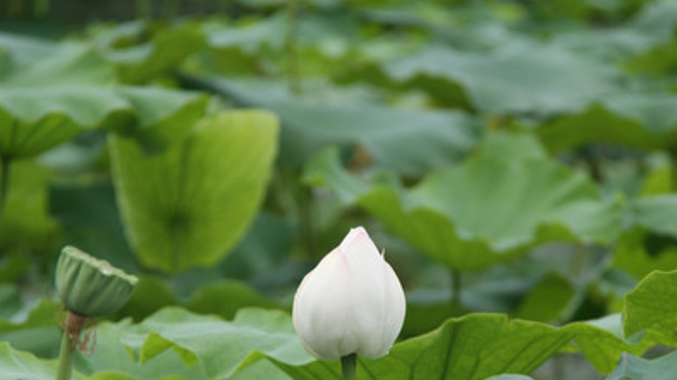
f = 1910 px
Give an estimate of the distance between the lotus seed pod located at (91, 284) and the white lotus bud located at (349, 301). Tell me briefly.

24 cm

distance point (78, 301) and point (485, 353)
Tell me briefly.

68 cm or so.

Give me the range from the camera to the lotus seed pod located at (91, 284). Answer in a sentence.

I'd say 146 cm.

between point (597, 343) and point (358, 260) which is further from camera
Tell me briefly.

Farther: point (597, 343)

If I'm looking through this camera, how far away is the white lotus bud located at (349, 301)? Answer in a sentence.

It's 159 cm away.

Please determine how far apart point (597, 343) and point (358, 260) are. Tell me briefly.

Straight line: 53 cm.

